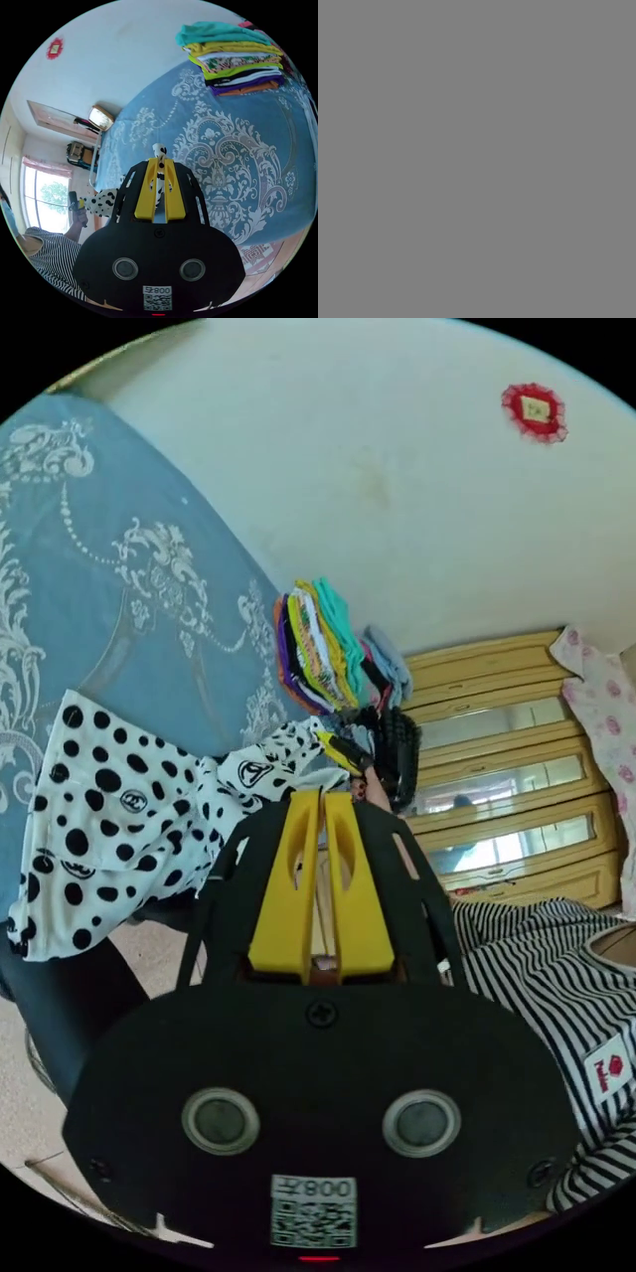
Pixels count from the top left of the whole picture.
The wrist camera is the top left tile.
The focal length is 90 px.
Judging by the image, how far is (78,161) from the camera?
2.38m

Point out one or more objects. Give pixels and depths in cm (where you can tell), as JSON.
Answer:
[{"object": "vest", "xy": [159, 153]}, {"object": "window", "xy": [46, 201]}, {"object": "patterned bed cover", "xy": [238, 142], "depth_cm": 25.2}]

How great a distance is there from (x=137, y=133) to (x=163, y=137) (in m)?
0.32

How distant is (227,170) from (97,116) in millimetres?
1756

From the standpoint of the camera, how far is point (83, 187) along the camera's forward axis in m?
3.01

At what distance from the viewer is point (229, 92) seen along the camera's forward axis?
0.26 metres

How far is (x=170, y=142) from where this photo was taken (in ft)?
1.52

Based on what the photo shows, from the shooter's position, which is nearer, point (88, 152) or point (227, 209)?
point (227, 209)

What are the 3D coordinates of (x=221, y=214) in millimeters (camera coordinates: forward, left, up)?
(237, -203, -177)

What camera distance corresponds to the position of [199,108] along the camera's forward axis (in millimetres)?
381

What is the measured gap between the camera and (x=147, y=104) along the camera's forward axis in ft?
2.33

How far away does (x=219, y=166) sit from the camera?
287 millimetres

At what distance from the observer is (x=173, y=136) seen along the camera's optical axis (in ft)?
1.50

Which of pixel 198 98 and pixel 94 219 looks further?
pixel 94 219

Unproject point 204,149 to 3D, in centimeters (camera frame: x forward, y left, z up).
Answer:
(33.6, -17.3, 4.7)

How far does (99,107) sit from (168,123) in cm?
125.1

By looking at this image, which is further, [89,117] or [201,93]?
[89,117]

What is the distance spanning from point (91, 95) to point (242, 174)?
1673mm
